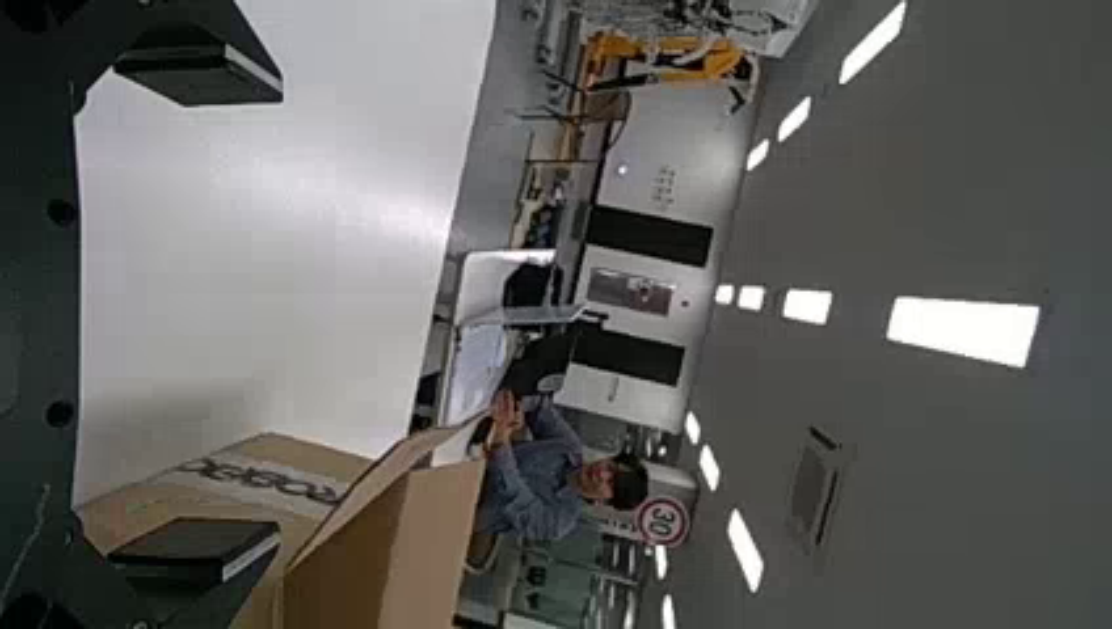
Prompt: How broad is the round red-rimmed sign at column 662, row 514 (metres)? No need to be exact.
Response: 0.43 m

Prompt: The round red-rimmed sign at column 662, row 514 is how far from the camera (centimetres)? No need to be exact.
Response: 489 cm

